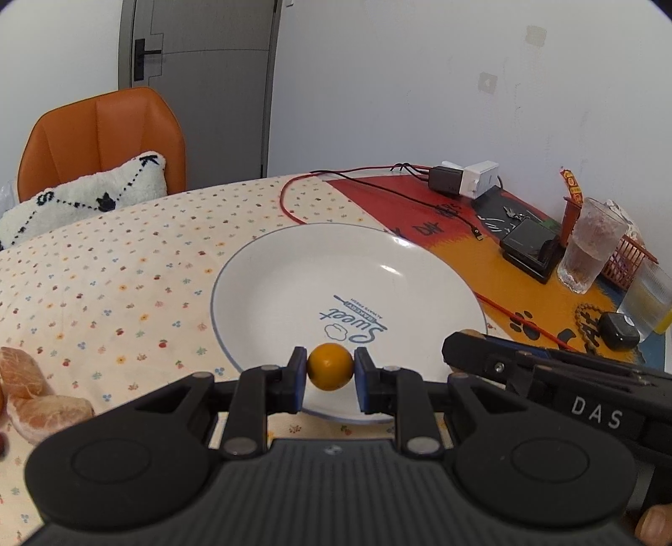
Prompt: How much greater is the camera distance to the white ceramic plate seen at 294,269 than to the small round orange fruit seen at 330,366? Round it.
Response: approximately 14 cm

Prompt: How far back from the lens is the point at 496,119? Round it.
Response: approximately 65 cm

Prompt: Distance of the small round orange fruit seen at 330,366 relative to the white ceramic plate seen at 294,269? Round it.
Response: approximately 15 cm

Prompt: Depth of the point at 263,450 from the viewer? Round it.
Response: approximately 6 cm

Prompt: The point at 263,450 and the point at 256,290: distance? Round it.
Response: approximately 20 cm

